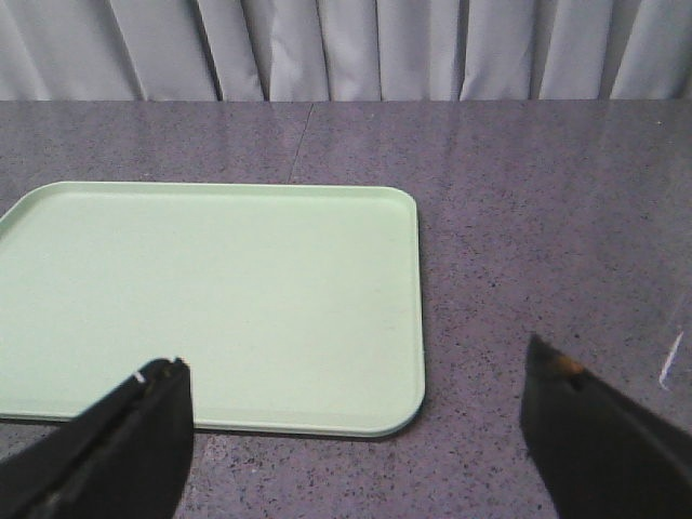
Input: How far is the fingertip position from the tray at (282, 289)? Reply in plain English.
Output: The Euclidean distance from the gripper fingertips to the tray at (282, 289) is 30.1 centimetres.
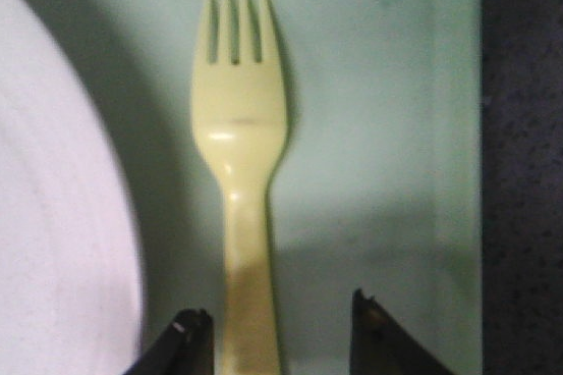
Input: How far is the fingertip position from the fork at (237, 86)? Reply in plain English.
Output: The Euclidean distance from the gripper fingertips to the fork at (237, 86) is 7.2 centimetres.
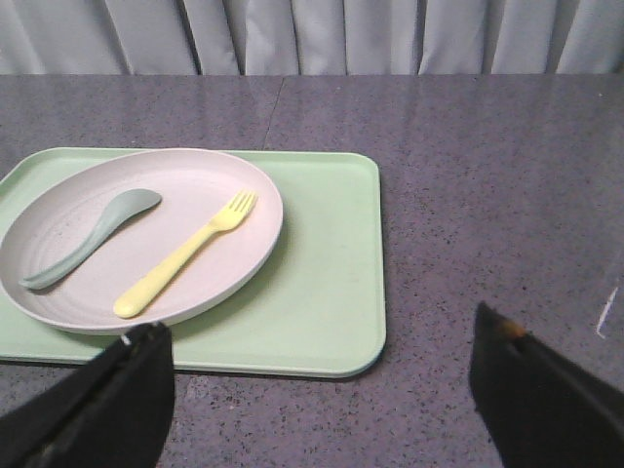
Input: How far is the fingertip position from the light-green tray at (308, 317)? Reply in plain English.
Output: The Euclidean distance from the gripper fingertips to the light-green tray at (308, 317) is 23.7 centimetres.
